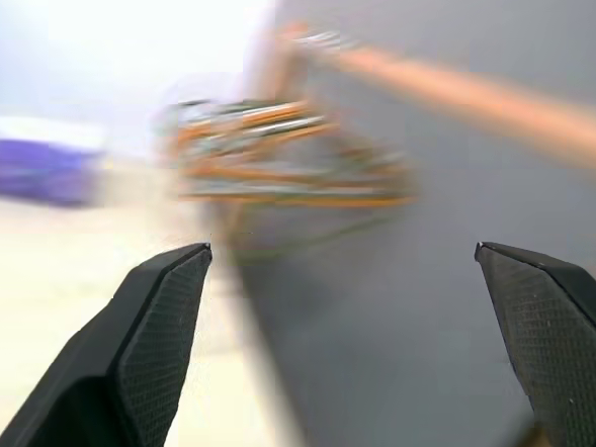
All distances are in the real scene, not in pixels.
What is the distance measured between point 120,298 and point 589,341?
0.261ft

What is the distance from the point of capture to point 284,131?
0.405 metres

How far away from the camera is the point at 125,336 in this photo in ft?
0.208

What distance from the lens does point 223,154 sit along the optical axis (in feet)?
1.229

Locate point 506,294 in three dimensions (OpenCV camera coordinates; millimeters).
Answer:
(47, 16, 90)

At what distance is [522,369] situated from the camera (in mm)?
83

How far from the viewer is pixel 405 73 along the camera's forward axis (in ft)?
1.262

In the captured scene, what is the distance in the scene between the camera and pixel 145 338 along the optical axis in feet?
0.217

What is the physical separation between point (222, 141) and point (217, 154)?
1.3 centimetres

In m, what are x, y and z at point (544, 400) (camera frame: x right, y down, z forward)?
(0.046, 0.033, 0.075)

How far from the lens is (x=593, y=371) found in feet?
0.208

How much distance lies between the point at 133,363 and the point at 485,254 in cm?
8.4

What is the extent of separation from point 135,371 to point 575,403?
0.073 m

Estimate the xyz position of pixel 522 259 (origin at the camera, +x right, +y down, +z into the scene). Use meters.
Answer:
(0.048, 0.008, 0.084)

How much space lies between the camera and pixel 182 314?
0.277ft

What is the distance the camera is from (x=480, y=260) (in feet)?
0.344
